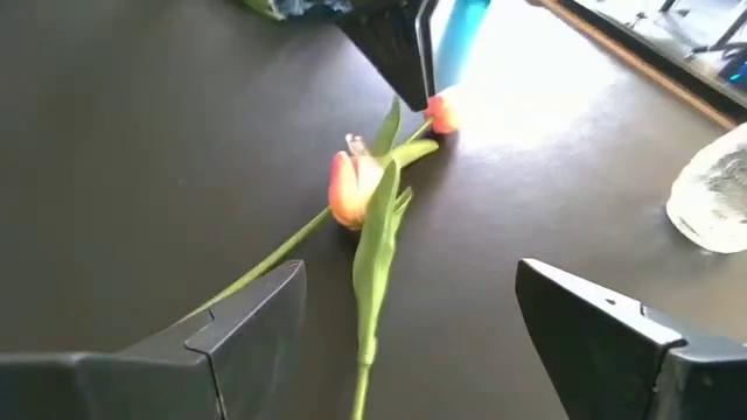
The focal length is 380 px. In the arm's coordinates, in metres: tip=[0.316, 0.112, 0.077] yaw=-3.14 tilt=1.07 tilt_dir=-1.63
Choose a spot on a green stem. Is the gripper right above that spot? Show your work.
Green stem: pixel (362, 389)
Going straight down, the gripper lands at: (378, 382)
Offset right in the image ≈ -0.008 m
Offset up in the image ≈ -0.004 m
Image right, in the arm's axes = (cos(yaw), sin(yaw)) = (cos(-3.14), sin(-3.14)) = (-1.000, -0.002)
Image up, in the arm's axes = (-sin(yaw), cos(yaw)) = (0.002, -1.000)
Move = offset right · image right + offset up · image up = -0.008 · (-1.000, -0.002) + (-0.004) · (0.002, -1.000) = (0.008, 0.004) m
Goal = tip + move = (0.316, 0.112) + (0.008, 0.004) = (0.324, 0.116) m
Distance to move = √(0.008² + 0.004²) = 0.009 m
Lined up (within 0.02 m)? 0.009 < 0.02, so yes
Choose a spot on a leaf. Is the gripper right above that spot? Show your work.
Leaf: pixel (379, 147)
Going straight down, the gripper lands at: (378, 382)
Offset right in the image ≈ -0.002 m
Offset up in the image ≈ 0.156 m
Image right, in the arm's axes = (cos(yaw), sin(yaw)) = (cos(-3.14), sin(-3.14)) = (-1.000, -0.002)
Image up, in the arm's axes = (-sin(yaw), cos(yaw)) = (0.002, -1.000)
Move = offset right · image right + offset up · image up = -0.002 · (-1.000, -0.002) + 0.156 · (0.002, -1.000) = (0.002, -0.156) m
Goal = tip + move = (0.316, 0.112) + (0.002, -0.156) = (0.318, -0.044) m
Distance to move = √(0.002² + (-0.156)²) = 0.156 m
Lined up (within 0.02 m)? 0.156 ≥ 0.02, so no
